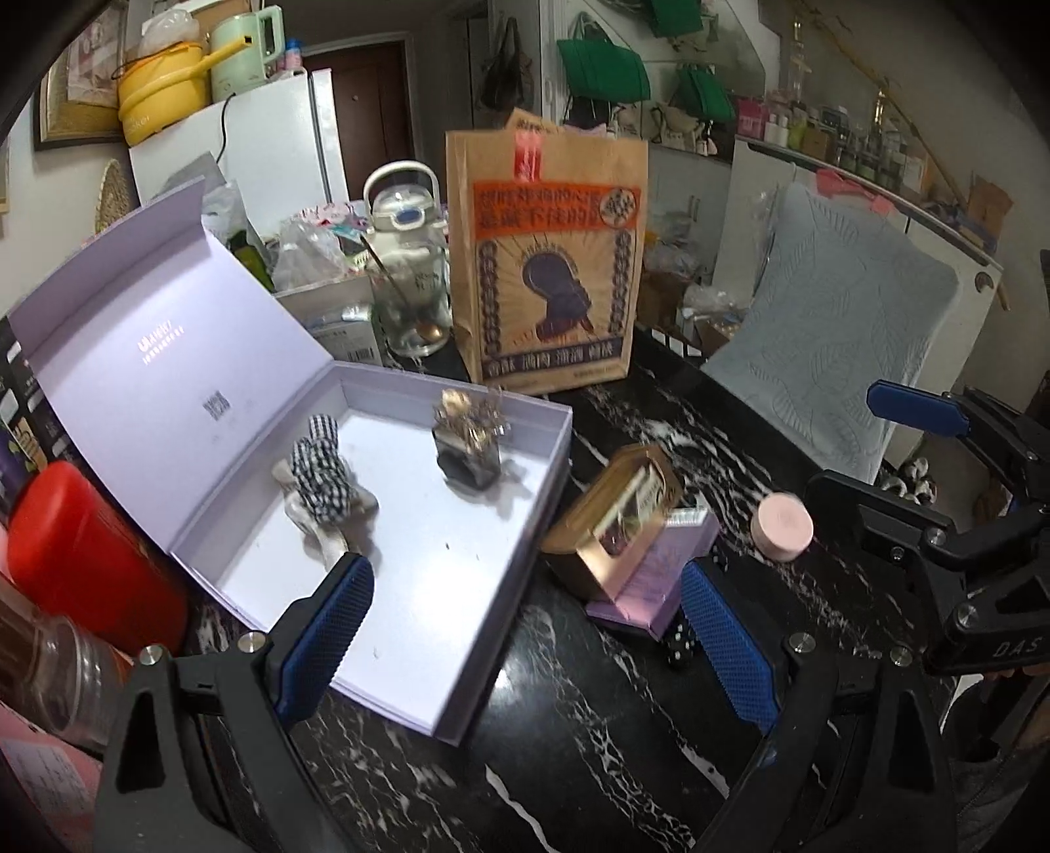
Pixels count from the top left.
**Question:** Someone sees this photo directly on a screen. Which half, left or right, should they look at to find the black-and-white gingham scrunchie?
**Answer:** Left

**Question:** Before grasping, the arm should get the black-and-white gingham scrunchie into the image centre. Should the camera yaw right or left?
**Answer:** Left

